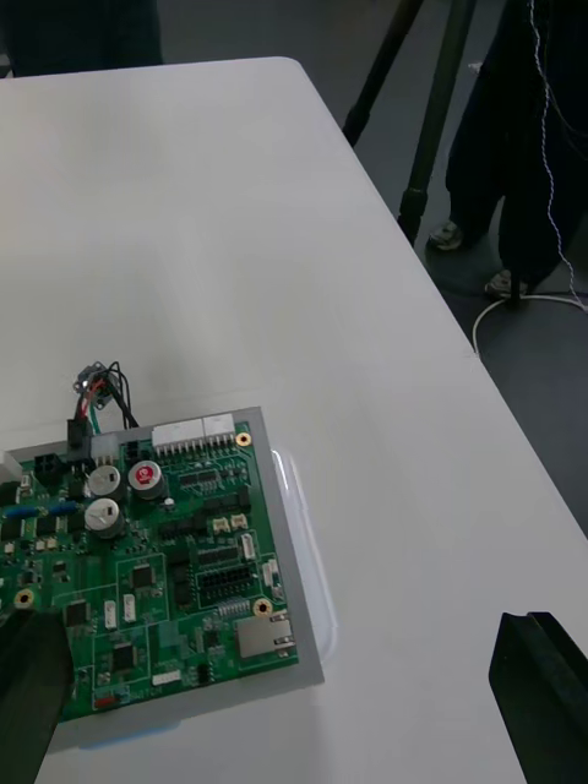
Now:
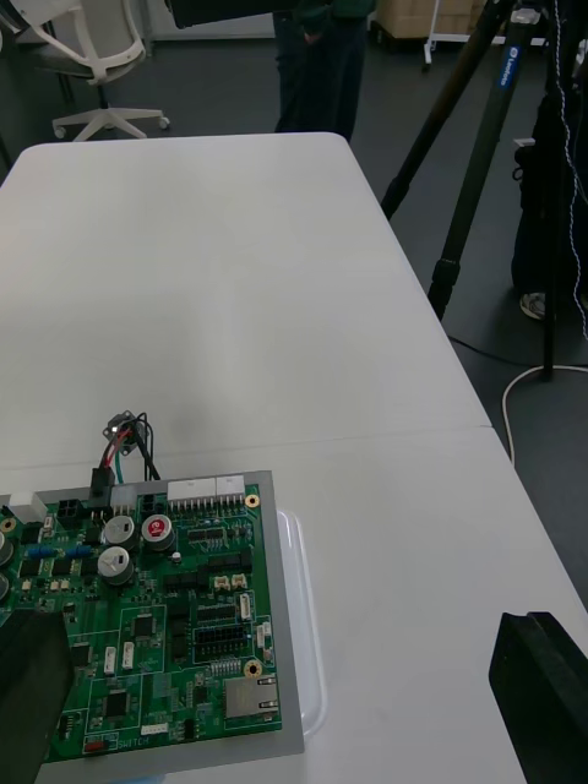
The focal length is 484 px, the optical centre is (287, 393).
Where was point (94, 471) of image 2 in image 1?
[70, 422]
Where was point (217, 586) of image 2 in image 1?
[216, 529]
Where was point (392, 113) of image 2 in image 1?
[344, 37]
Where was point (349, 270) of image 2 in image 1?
[317, 200]
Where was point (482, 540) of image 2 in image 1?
[472, 464]
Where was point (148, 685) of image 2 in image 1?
[155, 635]
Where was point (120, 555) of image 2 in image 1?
[109, 507]
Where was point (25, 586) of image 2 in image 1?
[7, 549]
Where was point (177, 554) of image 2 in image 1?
[169, 500]
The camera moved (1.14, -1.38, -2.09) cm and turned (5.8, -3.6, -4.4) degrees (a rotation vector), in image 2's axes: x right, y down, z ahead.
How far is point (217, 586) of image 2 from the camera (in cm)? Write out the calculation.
In image 1: (216, 529)
Lens distortion: small
Corrected for the turn = (216, 529) rotated by (-5.8, 3.6, 4.4) degrees = (233, 577)
Shift in x = 233 - 217 = 16 px
Pixels from centre = 233 - 287 = -54 px
Depth = (focal length · move right - pixels from centre · move ahead) / shift = (484 · 1.14 - (-54) · (-2.09)) / 16 = (551.76 - 112.86) / 16 = 438.9 / 16 = 27.4 cm
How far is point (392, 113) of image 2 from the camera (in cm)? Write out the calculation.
In image 1: (344, 37)
Lens distortion: small
Corrected for the turn = (344, 37) rotated by (-5.8, 3.6, 4.4) degrees = (394, 110)
Shift in y = 110 - 113 = -3 px, too small to triangulate
Depth by eye ≈ 324.3 cm
